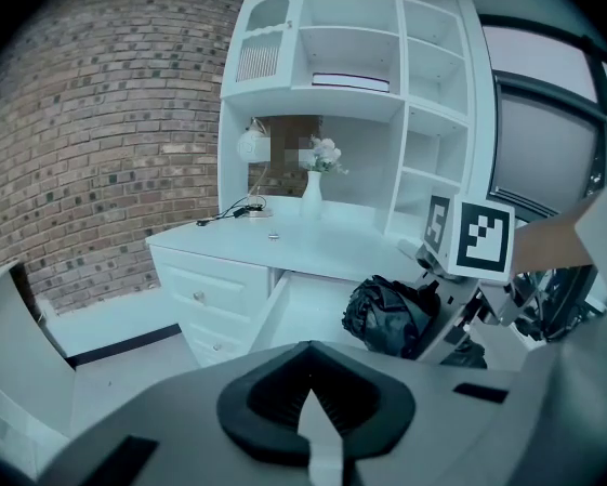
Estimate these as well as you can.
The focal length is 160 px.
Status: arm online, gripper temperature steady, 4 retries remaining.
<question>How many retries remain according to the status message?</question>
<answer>4 retries</answer>
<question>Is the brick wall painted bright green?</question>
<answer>No, the bricks are brownish and grey.</answer>
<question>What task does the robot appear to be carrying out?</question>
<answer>Moving a black item at a drawer</answer>
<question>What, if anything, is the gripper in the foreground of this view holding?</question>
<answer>The foreground gripper does not appear to be holding anything.</answer>
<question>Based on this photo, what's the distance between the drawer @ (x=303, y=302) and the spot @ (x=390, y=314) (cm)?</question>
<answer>That's roughly 27 cm.</answer>
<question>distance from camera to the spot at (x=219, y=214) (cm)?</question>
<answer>Looks like 68 cm.</answer>
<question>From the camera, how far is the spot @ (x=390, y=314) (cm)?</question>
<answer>I'd estimate 13 cm.</answer>
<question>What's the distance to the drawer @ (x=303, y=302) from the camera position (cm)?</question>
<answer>Estimated at 37 cm.</answer>
